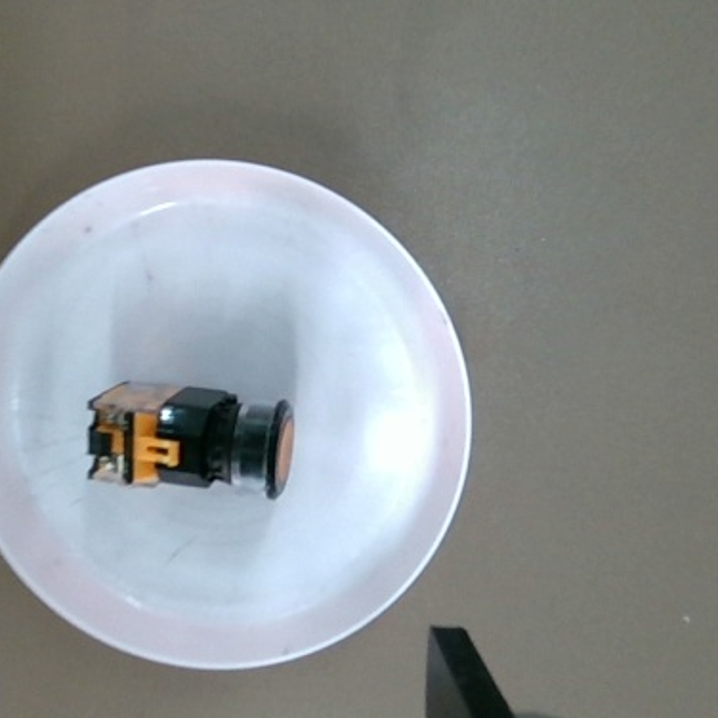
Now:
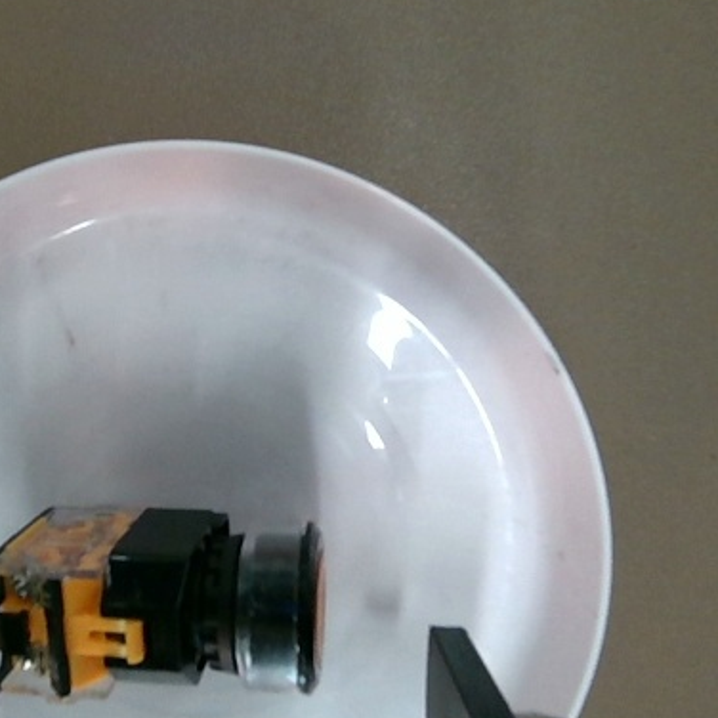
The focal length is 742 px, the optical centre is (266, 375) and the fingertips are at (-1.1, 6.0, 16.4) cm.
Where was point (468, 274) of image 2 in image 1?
[399, 260]
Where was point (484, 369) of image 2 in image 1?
[405, 320]
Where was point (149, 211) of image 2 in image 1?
[206, 200]
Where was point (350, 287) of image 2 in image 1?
[327, 260]
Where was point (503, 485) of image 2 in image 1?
[411, 394]
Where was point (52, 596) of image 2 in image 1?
[128, 423]
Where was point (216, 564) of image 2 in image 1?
[224, 416]
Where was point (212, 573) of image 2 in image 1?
[222, 421]
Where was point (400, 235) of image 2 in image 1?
[360, 231]
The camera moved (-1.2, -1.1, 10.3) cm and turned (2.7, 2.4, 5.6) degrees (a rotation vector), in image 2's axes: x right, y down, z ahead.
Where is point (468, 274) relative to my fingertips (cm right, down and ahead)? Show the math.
Match in image 1: (399, 260)
Lens distortion: small
Without the rotation = (399, 260) rotated by (-2.7, -2.4, -5.6) degrees = (356, 285)
Disparity in x = 356 - 468 = -112 px
Pixels from centre = 356 - 266 = 90 px
Depth = (focal length * move right - pixels from centre * move ahead) / disparity = (742 * (-1.2) - 90 * 10.3) / (-112) = (-890.4 - 927) / (-112) = -1817.4 / (-112) = 16.2 cm
Right of the camera = (x - centre x) * depth / focal length = (468 - 266) * 16.2 / 742 = 4.4 cm
Down from the camera = (y - centre y) * depth / focal length = (274 - 375) * 16.2 / 742 = -2.2 cm
From the fingertips = (right, down, depth) - fingertips = (4.4, -2.2, 16.2) - (-1.1, 6.0, 16.4) = (5.5, -8.2, -0.2) cm
If I closed now, would that point be between the fingertips? no
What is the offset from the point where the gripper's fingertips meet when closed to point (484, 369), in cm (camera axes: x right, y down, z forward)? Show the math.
Match in image 1: (405, 320)
Lens distortion: small
Without the rotation = (405, 320) rotated by (-2.7, -2.4, -5.6) degrees = (369, 344)
Disparity in x = 369 - 484 = -115 px
Pixels from centre = 369 - 266 = 103 px
Depth = (focal length * move right - pixels from centre * move ahead) / disparity = (742 * (-1.2) - 103 * 10.3) / (-115) = (-890.4 - 1060.9) / (-115) = -1951.3 / (-115) = 17.0 cm
Right of the camera = (x - centre x) * depth / focal length = (484 - 266) * 17.0 / 742 = 5.0 cm
Down from the camera = (y - centre y) * depth / focal length = (369 - 375) * 17.0 / 742 = -0.1 cm
From the fingertips = (right, down, depth) - fingertips = (5.0, -0.1, 17.0) - (-1.1, 6.0, 16.4) = (6.1, -6.1, 0.6) cm
If I closed now, would that point be between the fingertips? no
